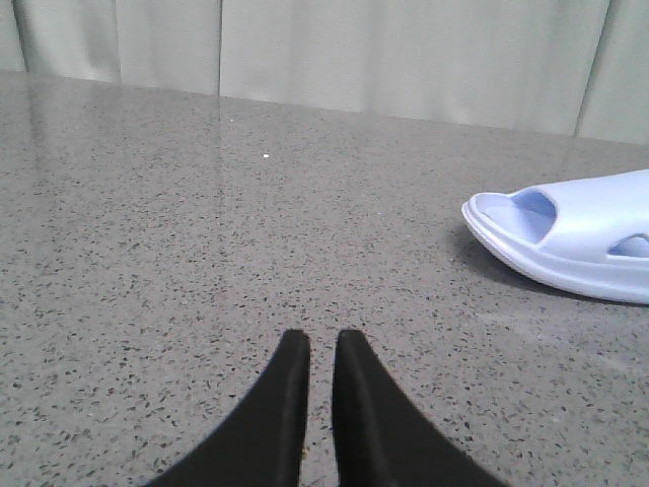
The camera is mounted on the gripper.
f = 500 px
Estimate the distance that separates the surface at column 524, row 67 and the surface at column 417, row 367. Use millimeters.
Approximately 479 mm.
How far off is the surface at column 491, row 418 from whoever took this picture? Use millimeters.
Roughly 202 mm.
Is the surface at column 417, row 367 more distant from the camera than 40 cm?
No.
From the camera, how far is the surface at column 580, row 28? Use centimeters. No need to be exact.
56 cm or so.
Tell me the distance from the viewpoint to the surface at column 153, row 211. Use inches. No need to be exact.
Around 13 in.
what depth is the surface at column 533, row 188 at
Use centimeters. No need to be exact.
About 33 cm.
